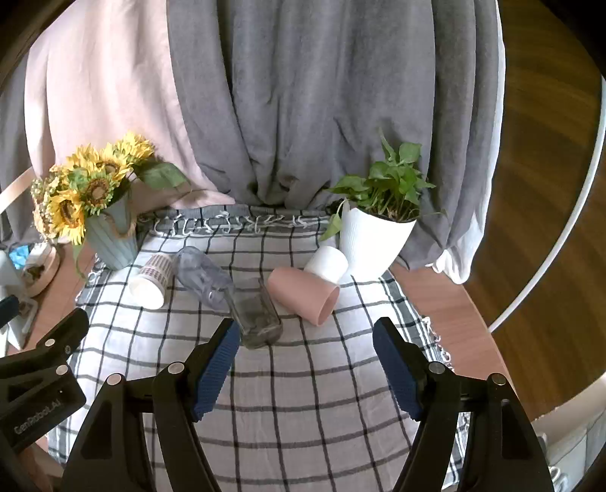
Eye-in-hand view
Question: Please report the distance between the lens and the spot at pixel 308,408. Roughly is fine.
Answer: 27 cm

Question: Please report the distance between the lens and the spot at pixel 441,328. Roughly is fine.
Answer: 39 cm

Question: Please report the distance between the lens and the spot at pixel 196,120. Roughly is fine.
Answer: 38 cm

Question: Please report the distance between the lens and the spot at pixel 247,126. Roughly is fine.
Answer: 39 cm

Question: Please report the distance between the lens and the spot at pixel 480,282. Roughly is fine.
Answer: 43 cm

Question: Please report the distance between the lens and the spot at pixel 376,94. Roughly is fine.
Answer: 34 cm

